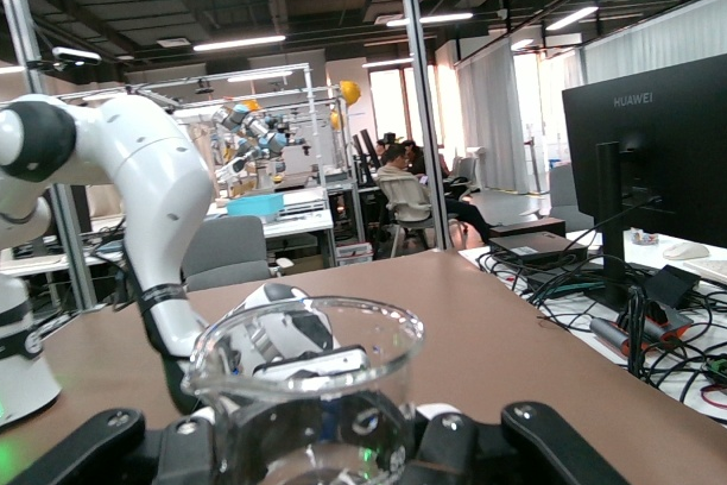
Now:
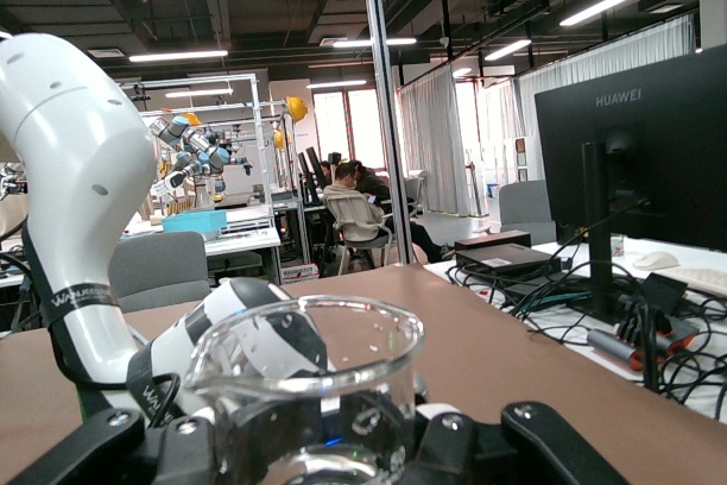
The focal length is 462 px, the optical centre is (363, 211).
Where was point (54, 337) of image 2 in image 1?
[144, 321]
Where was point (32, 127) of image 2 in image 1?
[126, 172]
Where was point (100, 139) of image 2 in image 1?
[172, 179]
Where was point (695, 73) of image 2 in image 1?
[702, 78]
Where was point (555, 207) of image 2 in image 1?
[580, 199]
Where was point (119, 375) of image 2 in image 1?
[188, 350]
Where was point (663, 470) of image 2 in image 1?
[616, 439]
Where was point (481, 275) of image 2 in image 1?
[508, 263]
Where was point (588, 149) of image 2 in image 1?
[602, 149]
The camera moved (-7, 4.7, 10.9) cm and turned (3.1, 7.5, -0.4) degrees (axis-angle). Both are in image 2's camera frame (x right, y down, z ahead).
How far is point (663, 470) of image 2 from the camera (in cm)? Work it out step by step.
Match in image 1: (616, 439)
Lens distortion: small
With the camera's turn undone = (616, 439) rotated by (-3.1, -7.5, 0.4) degrees = (546, 458)
Shift in x = 546 - 663 = -117 px
Pixels from centre = 546 - 363 = 183 px
Depth = (focal length * move right - pixels from centre * move ahead) / shift = (462 * (-7) - 183 * 10.9) / (-117) = (-3234 - 1994.7) / (-117) = -5228.7 / (-117) = 44.7 cm
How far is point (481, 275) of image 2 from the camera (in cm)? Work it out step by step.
Match in image 1: (508, 263)
Lens distortion: small
With the camera's turn undone = (508, 263) rotated by (-3.1, -7.5, 0.4) degrees = (444, 287)
Shift in x = 444 - 481 = -37 px
Pixels from centre = 444 - 363 = 81 px
Depth = (focal length * move right - pixels from centre * move ahead) / shift = (462 * (-7) - 81 * 10.9) / (-37) = (-3234 - 882.9) / (-37) = -4116.9 / (-37) = 111.3 cm
